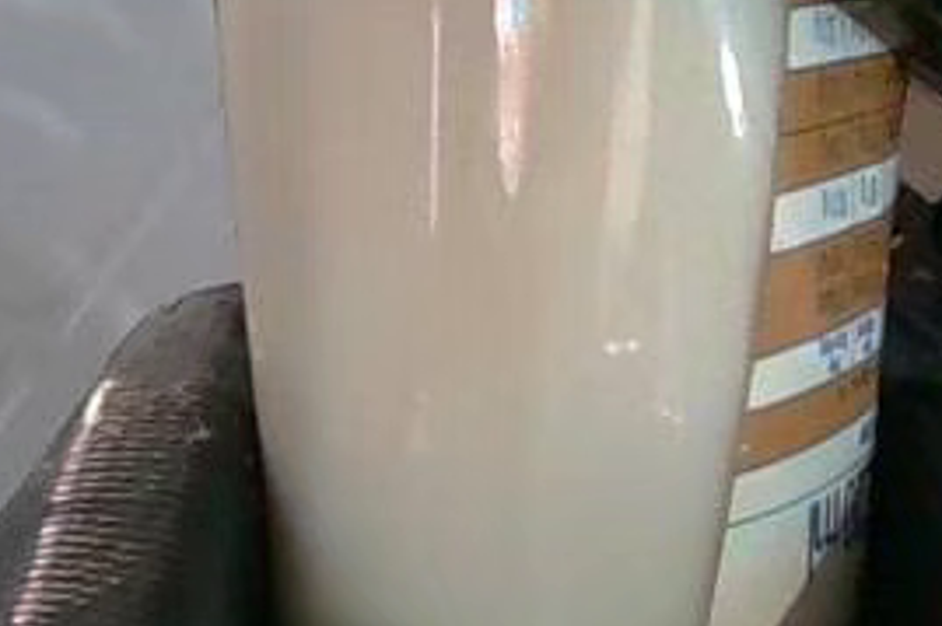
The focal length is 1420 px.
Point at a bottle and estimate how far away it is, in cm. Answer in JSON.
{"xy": [516, 29], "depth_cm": 6.0}
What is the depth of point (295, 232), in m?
0.07
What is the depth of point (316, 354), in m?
0.07
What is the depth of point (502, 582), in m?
0.07
